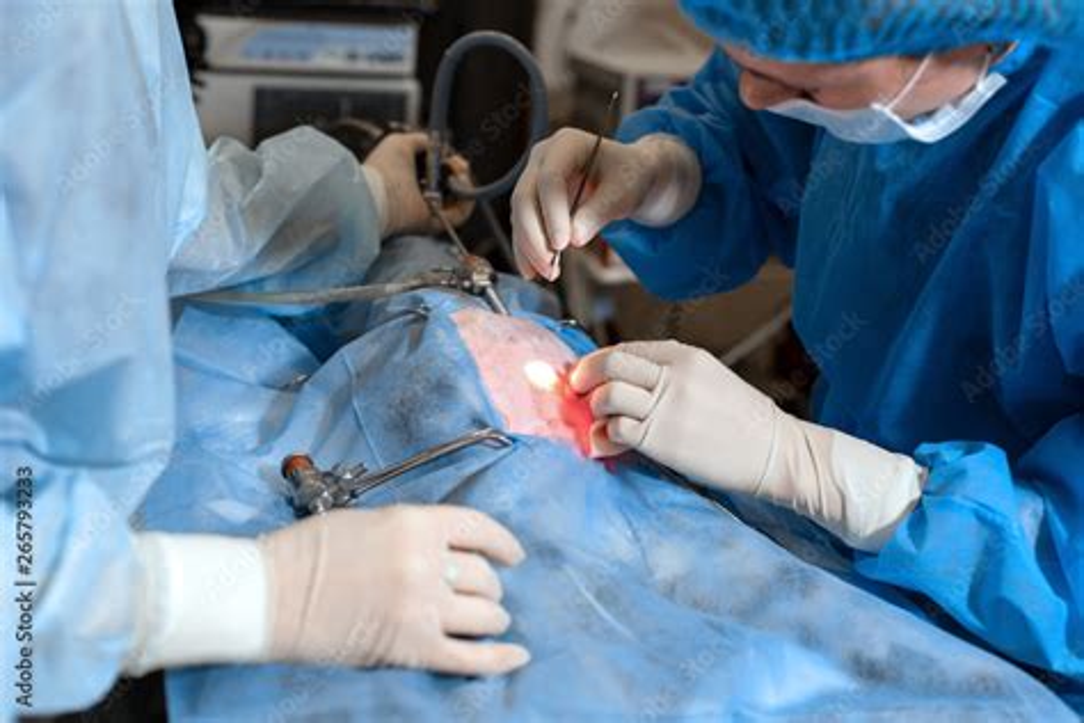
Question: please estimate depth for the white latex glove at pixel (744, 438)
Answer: 1.28 metres.

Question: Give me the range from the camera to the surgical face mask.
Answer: 1.22 metres.

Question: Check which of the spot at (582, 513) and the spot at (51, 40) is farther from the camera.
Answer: The spot at (582, 513).

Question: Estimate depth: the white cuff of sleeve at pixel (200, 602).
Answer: 1.07 metres.

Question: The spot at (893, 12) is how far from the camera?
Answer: 1.12 metres.

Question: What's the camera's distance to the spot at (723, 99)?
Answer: 1.63 metres.

